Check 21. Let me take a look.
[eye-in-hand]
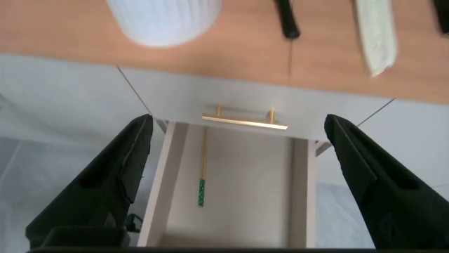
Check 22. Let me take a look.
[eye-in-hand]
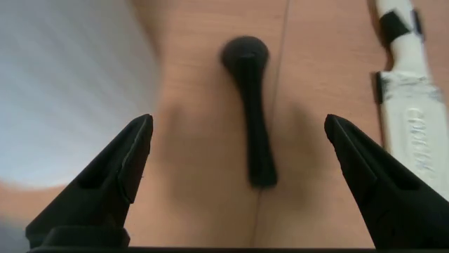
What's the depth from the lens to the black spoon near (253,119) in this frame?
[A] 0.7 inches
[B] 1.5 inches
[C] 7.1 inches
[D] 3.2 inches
C

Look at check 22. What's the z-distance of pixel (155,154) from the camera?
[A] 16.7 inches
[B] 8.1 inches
B

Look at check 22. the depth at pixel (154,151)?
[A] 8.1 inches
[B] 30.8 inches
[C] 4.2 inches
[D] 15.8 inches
A

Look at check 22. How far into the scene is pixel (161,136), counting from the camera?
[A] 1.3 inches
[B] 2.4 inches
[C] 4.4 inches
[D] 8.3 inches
D

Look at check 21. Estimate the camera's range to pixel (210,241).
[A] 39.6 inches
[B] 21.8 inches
B

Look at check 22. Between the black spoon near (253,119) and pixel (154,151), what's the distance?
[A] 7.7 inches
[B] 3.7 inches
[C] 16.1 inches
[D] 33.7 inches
B

